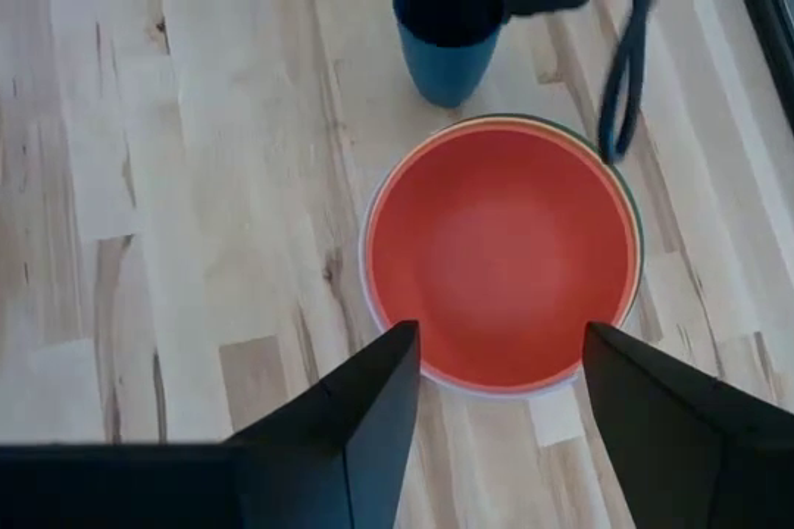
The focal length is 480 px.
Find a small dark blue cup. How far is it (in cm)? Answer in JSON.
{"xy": [449, 38], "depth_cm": 33.2}
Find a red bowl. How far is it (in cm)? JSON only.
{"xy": [500, 237], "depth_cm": 30.9}
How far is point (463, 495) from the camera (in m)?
0.368
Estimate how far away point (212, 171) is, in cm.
39.2
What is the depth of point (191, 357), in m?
0.367
